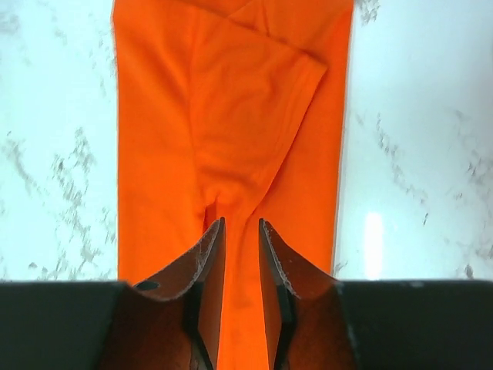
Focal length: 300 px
**What distance separates the orange cloth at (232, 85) from the camera (cm)? Number only.**
26.7

**What lateral correction lines the TCP up with the orange cloth (cm)?**
left: 0.8

